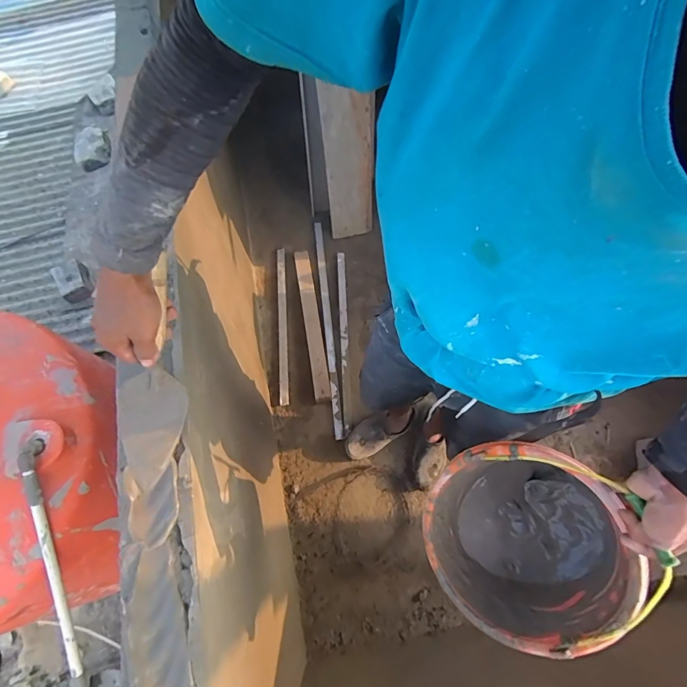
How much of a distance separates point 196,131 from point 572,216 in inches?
12.37

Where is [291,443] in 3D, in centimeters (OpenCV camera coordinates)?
(-17.5, 33.2, 135.4)

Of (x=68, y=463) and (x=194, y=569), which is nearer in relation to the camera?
(x=194, y=569)

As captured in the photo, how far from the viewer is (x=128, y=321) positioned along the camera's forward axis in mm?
412

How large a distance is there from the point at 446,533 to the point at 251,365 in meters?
0.926

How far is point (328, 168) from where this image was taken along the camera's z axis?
1.419 meters

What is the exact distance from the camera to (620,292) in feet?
0.897

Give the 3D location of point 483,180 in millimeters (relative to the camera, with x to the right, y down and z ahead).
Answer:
(87, -101, 252)

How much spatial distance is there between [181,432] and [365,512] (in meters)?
0.883

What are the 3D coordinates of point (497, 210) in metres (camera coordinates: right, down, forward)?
(0.101, -0.087, 0.267)

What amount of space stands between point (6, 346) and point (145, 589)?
90.8cm

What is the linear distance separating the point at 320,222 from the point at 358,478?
995 mm

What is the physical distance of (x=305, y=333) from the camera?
148.8cm

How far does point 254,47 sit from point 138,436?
45.5 centimetres

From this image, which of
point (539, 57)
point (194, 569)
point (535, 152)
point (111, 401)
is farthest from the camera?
point (111, 401)

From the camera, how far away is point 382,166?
0.301m

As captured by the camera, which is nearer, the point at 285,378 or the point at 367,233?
the point at 285,378

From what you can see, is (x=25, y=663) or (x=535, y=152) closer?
(x=535, y=152)

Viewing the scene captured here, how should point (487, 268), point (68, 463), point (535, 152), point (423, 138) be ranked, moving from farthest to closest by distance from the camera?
point (68, 463) → point (487, 268) → point (423, 138) → point (535, 152)

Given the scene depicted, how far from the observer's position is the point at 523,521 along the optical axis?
697mm

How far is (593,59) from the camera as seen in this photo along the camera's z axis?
0.535 feet

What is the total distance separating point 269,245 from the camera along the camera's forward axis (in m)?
1.595

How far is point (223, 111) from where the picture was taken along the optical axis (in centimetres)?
36.5
